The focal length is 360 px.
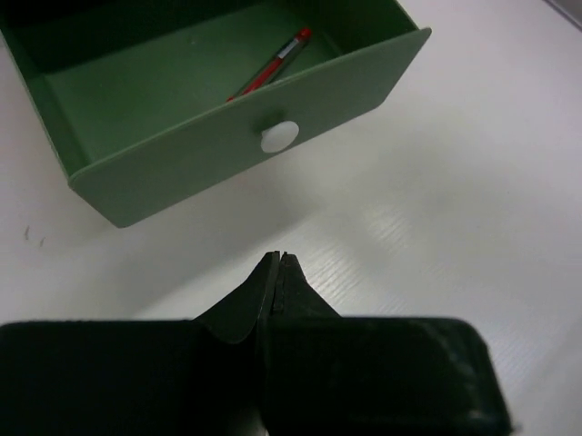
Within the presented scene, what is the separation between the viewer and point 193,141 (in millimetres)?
152

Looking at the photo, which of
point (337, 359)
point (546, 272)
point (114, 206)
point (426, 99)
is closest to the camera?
point (337, 359)

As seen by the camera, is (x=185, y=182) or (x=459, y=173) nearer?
(x=185, y=182)

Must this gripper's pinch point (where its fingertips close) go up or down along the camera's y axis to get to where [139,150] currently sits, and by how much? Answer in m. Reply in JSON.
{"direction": "up", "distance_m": 0.045}

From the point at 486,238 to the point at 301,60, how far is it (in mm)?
273

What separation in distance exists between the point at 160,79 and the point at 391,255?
257 millimetres

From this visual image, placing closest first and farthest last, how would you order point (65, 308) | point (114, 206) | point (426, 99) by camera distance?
1. point (114, 206)
2. point (65, 308)
3. point (426, 99)

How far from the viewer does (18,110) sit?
1.195 ft

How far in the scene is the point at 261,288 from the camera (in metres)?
0.103

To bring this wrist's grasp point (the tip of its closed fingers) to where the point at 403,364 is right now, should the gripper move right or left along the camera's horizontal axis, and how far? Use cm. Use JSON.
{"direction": "right", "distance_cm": 1.6}

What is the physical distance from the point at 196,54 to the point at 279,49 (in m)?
0.053

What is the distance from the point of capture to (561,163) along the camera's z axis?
42.6cm

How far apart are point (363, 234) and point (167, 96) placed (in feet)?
0.738

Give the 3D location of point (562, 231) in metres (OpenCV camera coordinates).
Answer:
(0.296, 0.014, 0.390)

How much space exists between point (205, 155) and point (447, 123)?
0.357 m

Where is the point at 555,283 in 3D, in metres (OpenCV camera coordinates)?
(0.270, 0.068, 0.365)

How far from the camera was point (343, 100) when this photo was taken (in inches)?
7.83

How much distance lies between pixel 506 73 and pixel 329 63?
432mm

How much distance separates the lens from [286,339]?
0.107 ft

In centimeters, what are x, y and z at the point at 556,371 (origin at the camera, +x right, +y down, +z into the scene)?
(24.6, 14.4, 33.1)

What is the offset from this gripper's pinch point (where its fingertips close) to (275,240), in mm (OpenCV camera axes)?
(-12, 3, 197)

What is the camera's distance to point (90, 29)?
20.2cm

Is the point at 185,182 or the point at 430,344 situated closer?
the point at 430,344

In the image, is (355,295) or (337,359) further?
(355,295)

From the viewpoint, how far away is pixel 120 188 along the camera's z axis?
0.497ft

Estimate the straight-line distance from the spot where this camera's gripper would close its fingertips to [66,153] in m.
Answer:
0.105

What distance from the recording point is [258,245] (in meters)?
0.342
